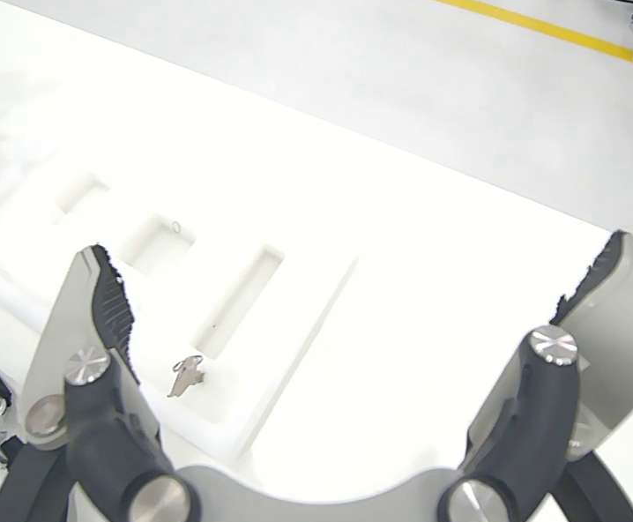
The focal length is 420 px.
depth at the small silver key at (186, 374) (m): 0.286
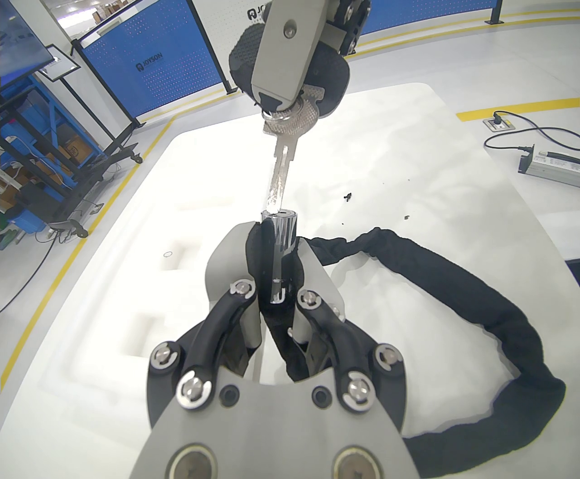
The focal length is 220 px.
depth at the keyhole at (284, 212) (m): 0.119
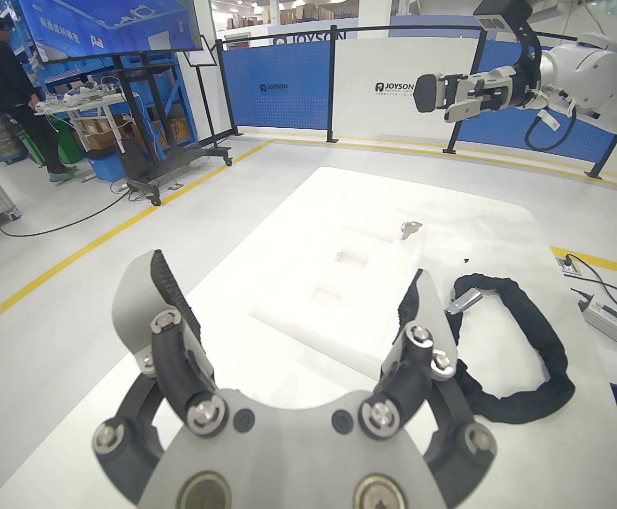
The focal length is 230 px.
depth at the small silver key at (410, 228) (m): 0.417
